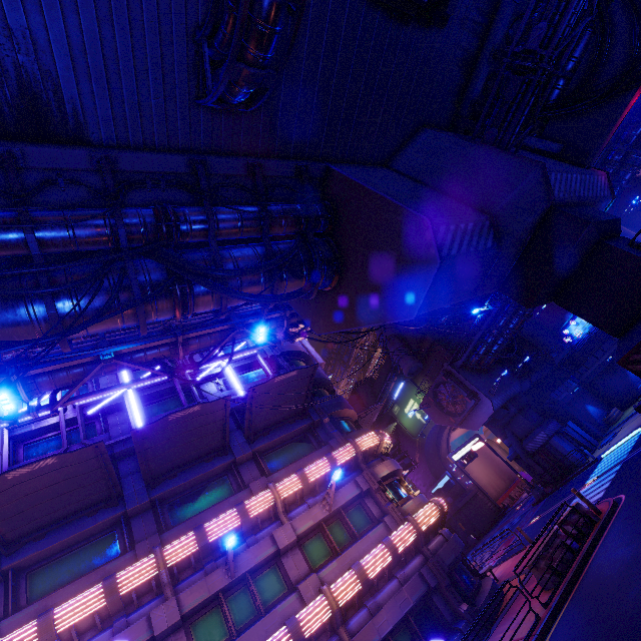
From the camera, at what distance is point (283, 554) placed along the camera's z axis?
14312mm

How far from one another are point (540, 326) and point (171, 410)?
151 feet

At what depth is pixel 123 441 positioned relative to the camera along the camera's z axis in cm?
1611

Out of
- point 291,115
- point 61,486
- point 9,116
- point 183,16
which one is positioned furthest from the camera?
point 61,486

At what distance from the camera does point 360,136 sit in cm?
1048

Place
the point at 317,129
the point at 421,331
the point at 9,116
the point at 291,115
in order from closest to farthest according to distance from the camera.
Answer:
1. the point at 9,116
2. the point at 291,115
3. the point at 317,129
4. the point at 421,331

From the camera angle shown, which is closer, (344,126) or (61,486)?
(344,126)

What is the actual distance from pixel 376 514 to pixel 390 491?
1973 mm

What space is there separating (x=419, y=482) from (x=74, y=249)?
2049 inches

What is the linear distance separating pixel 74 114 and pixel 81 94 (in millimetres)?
409

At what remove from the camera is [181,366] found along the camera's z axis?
552 inches

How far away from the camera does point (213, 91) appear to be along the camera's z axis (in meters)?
6.46

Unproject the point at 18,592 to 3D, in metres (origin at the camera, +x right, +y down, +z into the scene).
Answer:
(-11.16, 10.05, 11.84)

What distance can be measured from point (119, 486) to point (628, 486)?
23.5m

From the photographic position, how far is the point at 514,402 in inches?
1249

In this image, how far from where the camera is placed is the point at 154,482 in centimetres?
1500

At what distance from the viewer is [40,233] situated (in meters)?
6.25

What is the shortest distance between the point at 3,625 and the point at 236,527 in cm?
785

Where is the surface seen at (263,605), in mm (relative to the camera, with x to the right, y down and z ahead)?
(-2308, 11620, 13070)

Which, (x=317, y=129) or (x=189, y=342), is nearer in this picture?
(x=317, y=129)

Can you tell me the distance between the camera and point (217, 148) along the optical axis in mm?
8297

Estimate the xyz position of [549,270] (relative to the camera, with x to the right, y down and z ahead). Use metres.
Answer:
(6.91, -1.50, 9.67)
